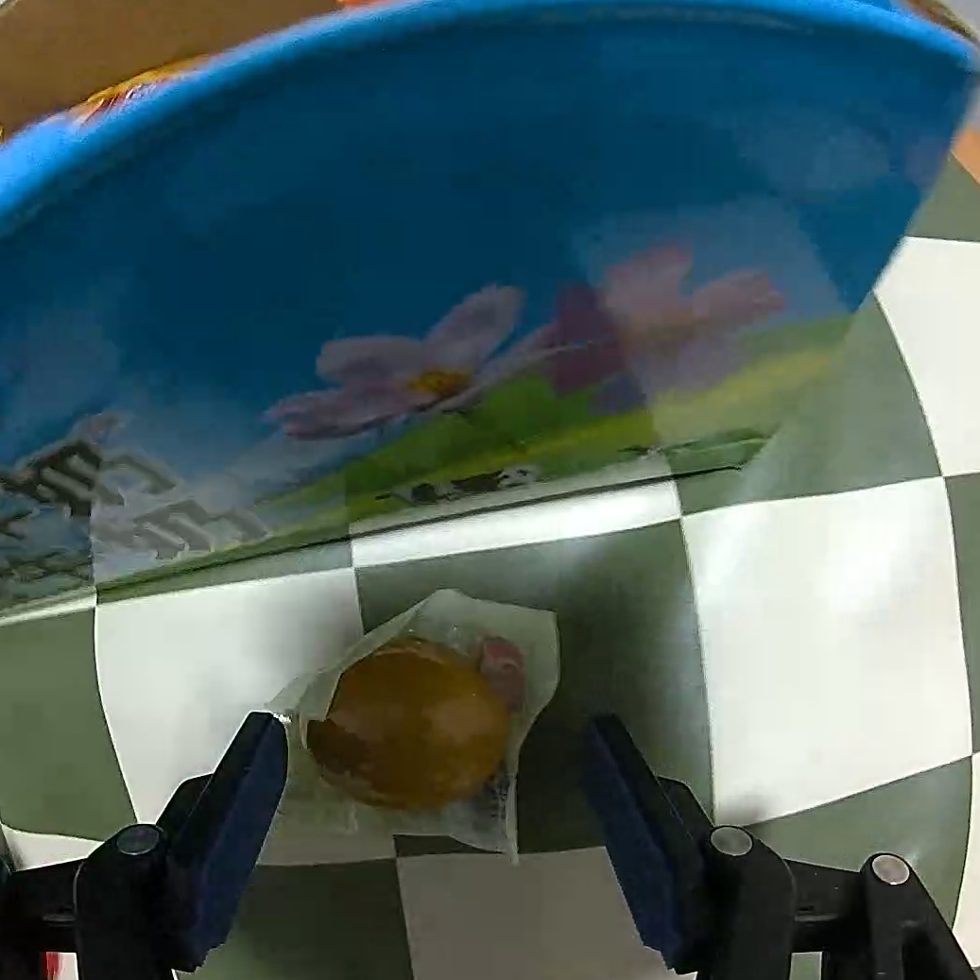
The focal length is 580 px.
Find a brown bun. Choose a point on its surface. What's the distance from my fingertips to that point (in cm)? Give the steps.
Where the fingertips would meet: at (446, 737), depth ≈ 12.9 cm
Brown bun: at (412, 731), depth ≈ 10.9 cm
Forward = object depth - fingertip depth = 10.9 - 12.9 = -2.0 cm
Right of the fingertips ≈ -0.7 cm
Down from the fingertips ≈ -0.7 cm
Total distance = sqrt(forward^2 + right^2 + down^2) = sqrt((-2.0)^2 + (-0.7)^2 + (-0.7)^2) = 2.2 cm
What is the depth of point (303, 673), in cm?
14.2
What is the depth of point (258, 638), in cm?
14.5
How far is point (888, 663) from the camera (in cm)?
11.1
